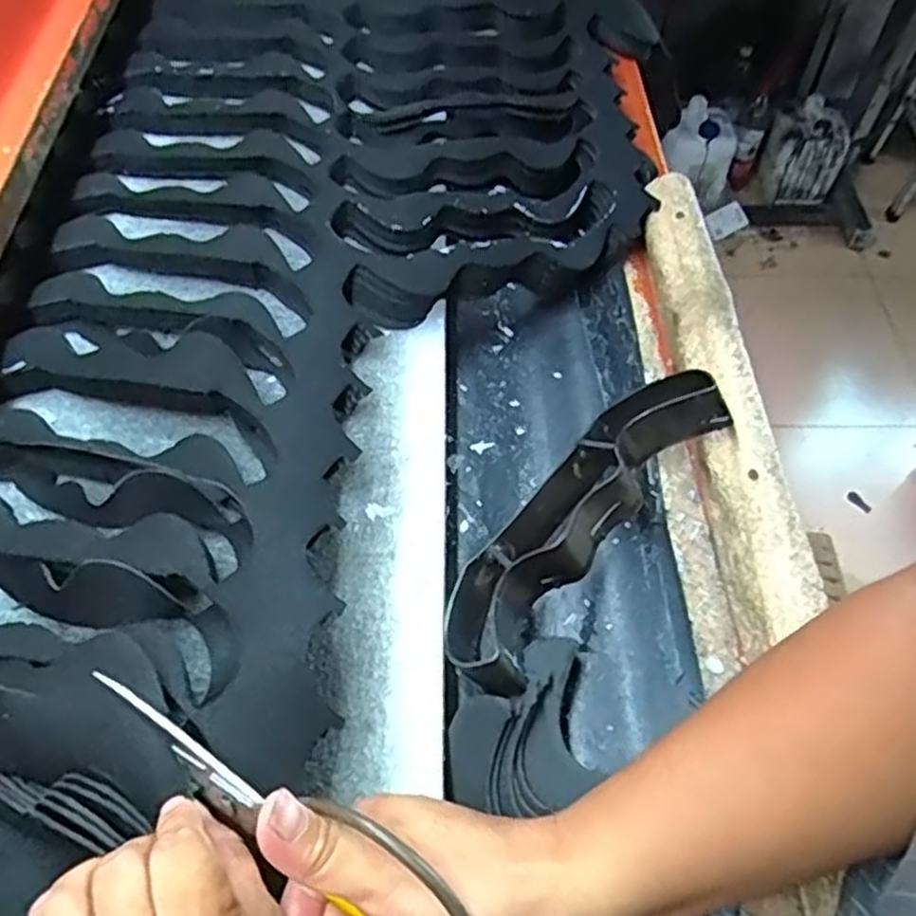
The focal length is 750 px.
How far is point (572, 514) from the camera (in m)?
0.422
